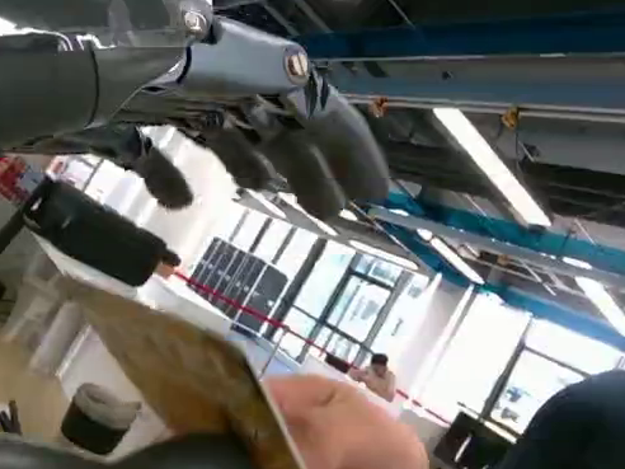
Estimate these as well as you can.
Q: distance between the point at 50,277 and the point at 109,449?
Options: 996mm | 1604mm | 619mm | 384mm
619mm
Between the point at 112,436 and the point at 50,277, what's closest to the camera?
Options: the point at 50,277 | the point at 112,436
the point at 112,436
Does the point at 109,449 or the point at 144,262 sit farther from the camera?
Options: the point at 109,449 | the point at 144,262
the point at 144,262
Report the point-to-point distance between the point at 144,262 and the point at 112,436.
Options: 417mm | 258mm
417mm
